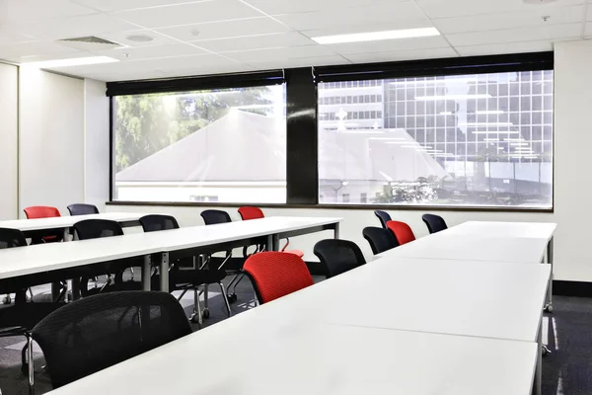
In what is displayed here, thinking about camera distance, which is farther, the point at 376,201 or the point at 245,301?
the point at 376,201

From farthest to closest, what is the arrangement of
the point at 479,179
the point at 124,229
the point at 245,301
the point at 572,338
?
the point at 124,229 → the point at 479,179 → the point at 245,301 → the point at 572,338

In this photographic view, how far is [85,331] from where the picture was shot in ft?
4.91

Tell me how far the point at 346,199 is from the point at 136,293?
592 cm

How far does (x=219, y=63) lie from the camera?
23.4ft

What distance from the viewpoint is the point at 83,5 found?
188 inches

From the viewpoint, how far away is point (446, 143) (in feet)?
23.0

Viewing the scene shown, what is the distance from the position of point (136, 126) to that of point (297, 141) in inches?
109

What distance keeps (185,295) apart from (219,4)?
3.00 metres

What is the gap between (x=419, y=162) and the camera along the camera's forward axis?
23.4 feet

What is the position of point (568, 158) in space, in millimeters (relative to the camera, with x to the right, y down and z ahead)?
(2948, -421, 6016)

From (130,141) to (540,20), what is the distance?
6065mm

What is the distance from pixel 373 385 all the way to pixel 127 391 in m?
0.55

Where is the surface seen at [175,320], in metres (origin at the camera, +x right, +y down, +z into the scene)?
(-0.37, 0.37, 1.70)

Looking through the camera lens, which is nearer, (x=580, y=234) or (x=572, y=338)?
(x=572, y=338)

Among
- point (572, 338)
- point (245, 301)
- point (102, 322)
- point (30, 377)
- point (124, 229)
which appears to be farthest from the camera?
point (124, 229)

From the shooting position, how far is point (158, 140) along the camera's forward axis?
8547mm

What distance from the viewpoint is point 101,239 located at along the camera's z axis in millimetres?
4074

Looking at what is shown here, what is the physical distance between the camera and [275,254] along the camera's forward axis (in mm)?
2576

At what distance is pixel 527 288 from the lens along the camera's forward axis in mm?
2350

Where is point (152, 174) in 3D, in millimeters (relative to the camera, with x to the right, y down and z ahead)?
(-2212, -357, 8578)

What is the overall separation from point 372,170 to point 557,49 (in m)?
2.58

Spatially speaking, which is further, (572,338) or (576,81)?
(576,81)
